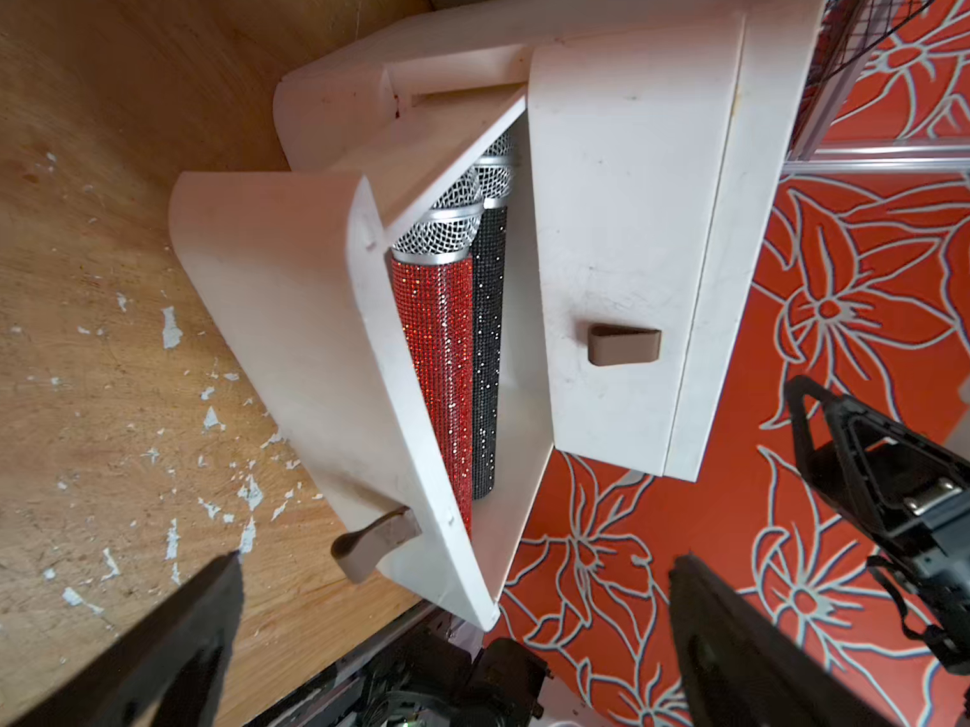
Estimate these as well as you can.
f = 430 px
Your fingertips get to the microphone at [432, 266] if you move the hand 1 cm left, 2 cm up and 13 cm forward.
